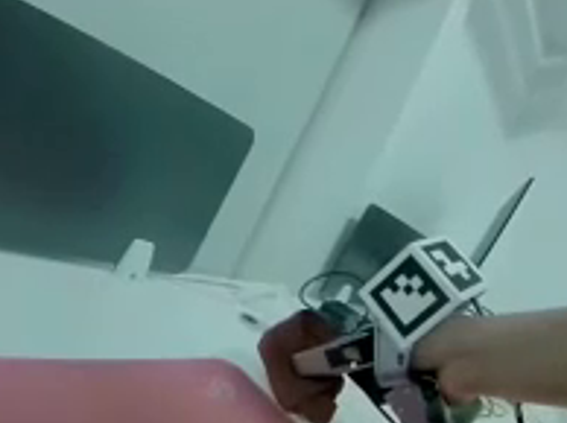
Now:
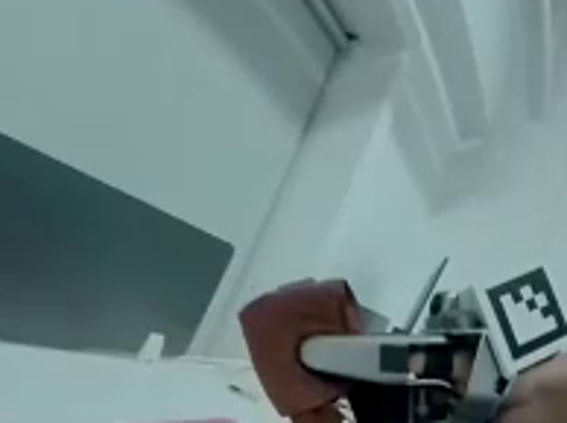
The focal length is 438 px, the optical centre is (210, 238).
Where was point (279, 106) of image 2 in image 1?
out of view
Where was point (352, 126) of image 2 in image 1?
[419, 12]
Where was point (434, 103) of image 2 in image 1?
[518, 2]
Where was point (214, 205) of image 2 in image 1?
[241, 88]
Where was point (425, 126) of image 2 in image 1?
[507, 28]
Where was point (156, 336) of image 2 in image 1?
[143, 244]
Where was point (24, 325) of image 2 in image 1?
out of view
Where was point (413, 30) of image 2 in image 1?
out of view
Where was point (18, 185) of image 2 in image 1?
out of view
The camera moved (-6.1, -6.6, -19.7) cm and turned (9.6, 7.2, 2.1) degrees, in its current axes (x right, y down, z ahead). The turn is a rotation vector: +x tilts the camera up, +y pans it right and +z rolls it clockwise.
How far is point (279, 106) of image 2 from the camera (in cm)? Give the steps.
In image 1: out of view, so can't triangulate
Depth ≈ 123.8 cm
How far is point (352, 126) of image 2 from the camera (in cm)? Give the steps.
In image 1: (419, 12)
Lens distortion: too large to triangulate
Depth ≈ 129.2 cm
